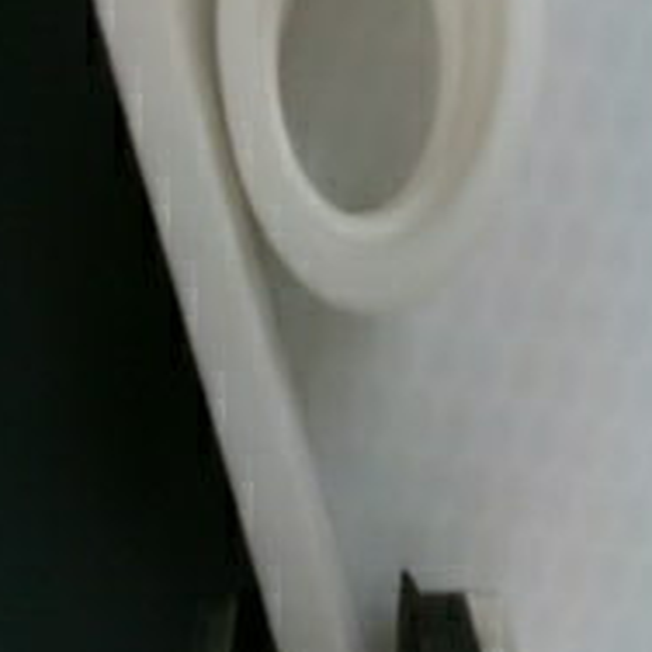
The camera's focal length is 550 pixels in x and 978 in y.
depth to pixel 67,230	0.112 m
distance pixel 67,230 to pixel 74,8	0.025 m
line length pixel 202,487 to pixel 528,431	0.070 m
